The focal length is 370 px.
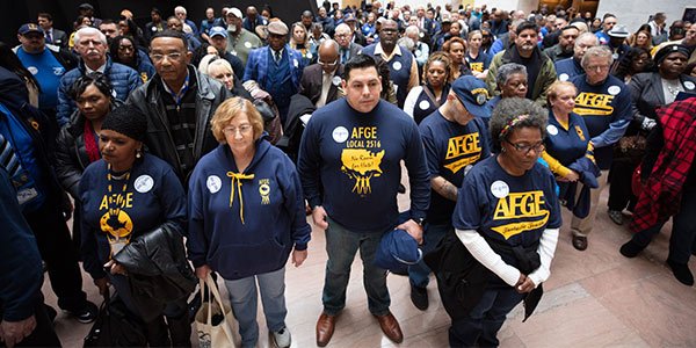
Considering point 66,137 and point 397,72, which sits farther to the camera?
point 397,72

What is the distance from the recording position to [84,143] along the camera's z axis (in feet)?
7.78

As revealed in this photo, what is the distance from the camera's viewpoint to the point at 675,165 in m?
3.25

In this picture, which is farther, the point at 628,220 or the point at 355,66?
the point at 628,220

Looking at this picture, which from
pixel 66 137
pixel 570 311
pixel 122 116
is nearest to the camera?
pixel 122 116

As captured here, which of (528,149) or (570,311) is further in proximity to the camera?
(570,311)

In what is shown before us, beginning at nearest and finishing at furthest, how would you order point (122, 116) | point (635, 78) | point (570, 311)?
point (122, 116)
point (570, 311)
point (635, 78)

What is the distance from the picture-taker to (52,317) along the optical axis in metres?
2.88

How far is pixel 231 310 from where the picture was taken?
2492 mm

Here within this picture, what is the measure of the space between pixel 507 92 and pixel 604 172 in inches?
64.4

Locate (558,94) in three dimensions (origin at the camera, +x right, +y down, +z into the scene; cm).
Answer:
(170, -64, 303)

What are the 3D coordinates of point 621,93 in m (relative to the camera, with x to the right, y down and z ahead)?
(2.58, -0.76, 3.55)

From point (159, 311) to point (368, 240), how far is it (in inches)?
53.4

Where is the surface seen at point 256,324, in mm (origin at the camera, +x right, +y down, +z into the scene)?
(-656, 1083, 2703)

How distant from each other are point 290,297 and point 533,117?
2.34 m

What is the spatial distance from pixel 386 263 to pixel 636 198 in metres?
3.80

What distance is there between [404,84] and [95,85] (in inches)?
137

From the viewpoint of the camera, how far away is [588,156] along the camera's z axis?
10.7 feet

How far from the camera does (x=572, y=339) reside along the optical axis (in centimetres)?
287

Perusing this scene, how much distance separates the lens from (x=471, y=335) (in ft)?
8.42

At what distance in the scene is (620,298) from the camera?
10.8 feet

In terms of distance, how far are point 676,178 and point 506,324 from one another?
1.97 metres

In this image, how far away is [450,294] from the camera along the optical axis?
2.43 meters
